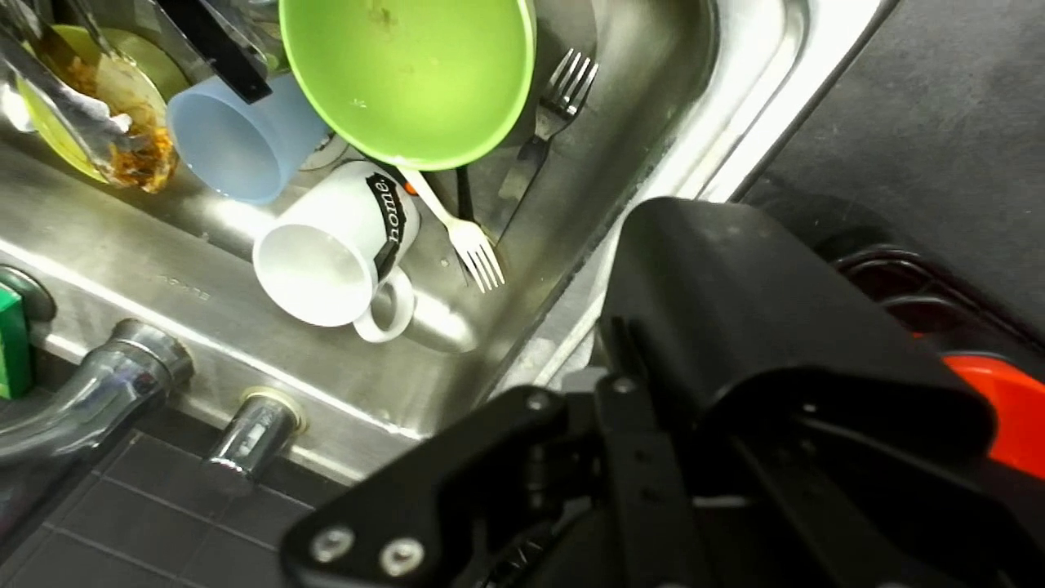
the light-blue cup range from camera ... 0.434 m.
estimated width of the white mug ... 0.121 m.
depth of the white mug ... 0.410 m.
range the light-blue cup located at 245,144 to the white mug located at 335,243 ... 0.107 m.
